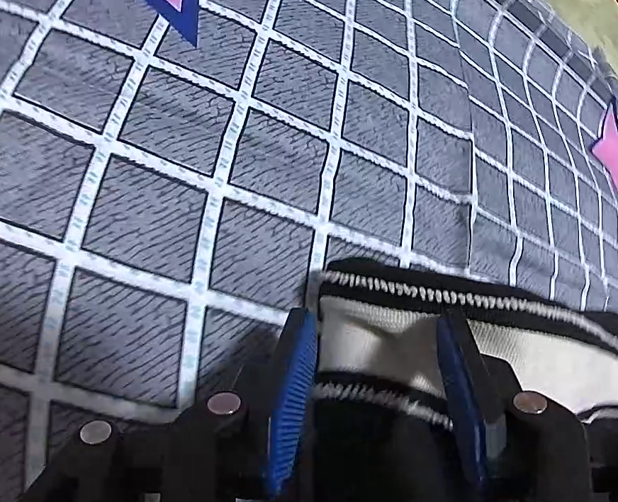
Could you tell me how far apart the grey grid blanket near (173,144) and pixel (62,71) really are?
5.0 centimetres
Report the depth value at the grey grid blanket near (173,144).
14.4 centimetres
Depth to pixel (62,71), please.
12.6 centimetres
